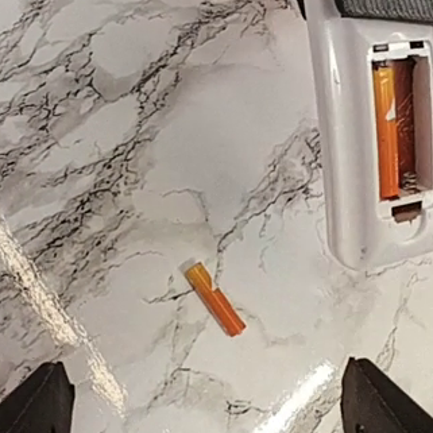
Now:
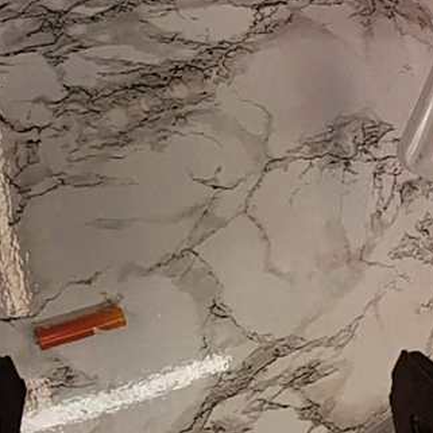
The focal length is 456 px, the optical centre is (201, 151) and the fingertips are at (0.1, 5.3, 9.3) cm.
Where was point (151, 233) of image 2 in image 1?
[134, 373]
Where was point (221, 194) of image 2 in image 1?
[185, 301]
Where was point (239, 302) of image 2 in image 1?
[254, 390]
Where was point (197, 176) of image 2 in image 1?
[152, 296]
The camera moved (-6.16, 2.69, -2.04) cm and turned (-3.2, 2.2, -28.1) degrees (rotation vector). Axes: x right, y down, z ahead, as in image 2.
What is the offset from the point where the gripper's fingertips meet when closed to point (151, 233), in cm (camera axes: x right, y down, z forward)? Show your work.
Same point in image 1: (134, 373)
Lens distortion: too large to triangulate
Estimated depth ≈ 23.1 cm
Right of the camera = (x − centre x) × depth ÷ focal length = (151 − 201) × 23.1 ÷ 456 = -2.5 cm
Down from the camera = (y − centre y) × depth ÷ focal length = (233 − 151) × 23.1 ÷ 456 = 4.2 cm
Offset = (right, down, depth) − fingertips = (-2.5, 4.2, 23.1) − (0.1, 5.3, 9.3) = (-2.6, -1.1, 13.8) cm
Between the fingers? no
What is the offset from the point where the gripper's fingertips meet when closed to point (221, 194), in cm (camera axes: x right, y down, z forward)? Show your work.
Same point in image 1: (185, 301)
Lens distortion: small
With the camera's turn undone = (185, 301) rotated by (3.2, -2.2, 28.1) degrees = (106, 246)
Disparity in x = 106 − 221 = -115 px
Pixels from centre = 106 − 201 = -95 px
Depth = (focal length × move right − pixels from centre × move ahead) ÷ disparity = (456 × (-6.16) − (-95) × (-2.04)) ÷ (-115) = (-2808.96 − 193.8) ÷ (-115) = -3002.76 ÷ (-115) = 26.1 cm
Right of the camera = (x − centre x) × depth ÷ focal length = (221 − 201) × 26.1 ÷ 456 = 1.1 cm
Down from the camera = (y − centre y) × depth ÷ focal length = (194 − 151) × 26.1 ÷ 456 = 2.5 cm
Offset = (right, down, depth) − fingertips = (1.1, 2.5, 26.1) − (0.1, 5.3, 9.3) = (1.0, -2.8, 16.8) cm
Between the fingers? no
